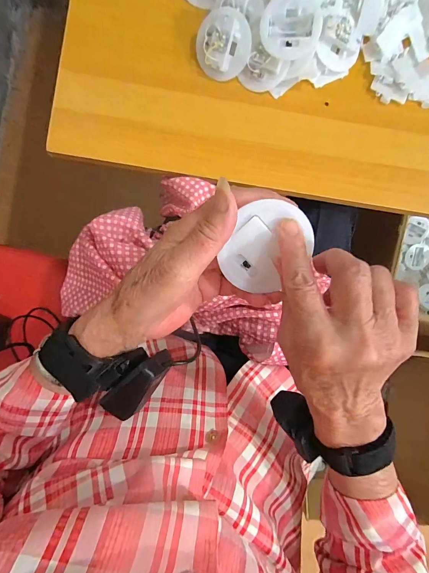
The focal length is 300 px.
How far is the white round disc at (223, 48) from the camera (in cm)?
35.4
